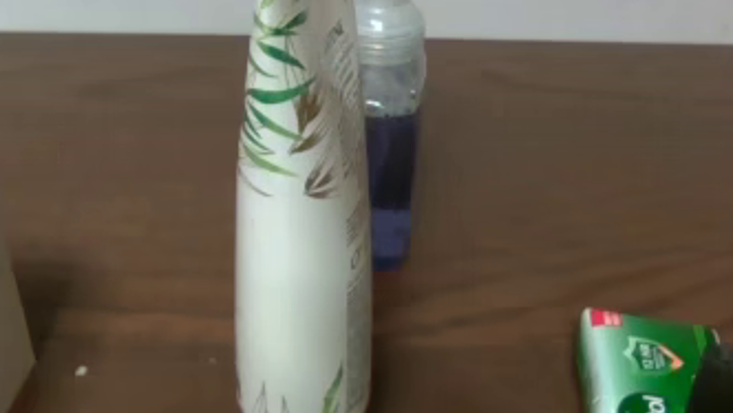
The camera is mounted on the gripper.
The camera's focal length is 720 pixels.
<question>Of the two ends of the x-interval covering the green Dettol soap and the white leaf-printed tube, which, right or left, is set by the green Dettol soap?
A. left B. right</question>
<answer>B. right</answer>
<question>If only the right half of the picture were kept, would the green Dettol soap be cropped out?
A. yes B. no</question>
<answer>B. no</answer>
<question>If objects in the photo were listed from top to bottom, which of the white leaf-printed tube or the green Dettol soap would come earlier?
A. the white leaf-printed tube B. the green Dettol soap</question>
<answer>A. the white leaf-printed tube</answer>
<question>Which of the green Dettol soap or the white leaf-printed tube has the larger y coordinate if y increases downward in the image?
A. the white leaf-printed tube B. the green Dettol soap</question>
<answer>B. the green Dettol soap</answer>
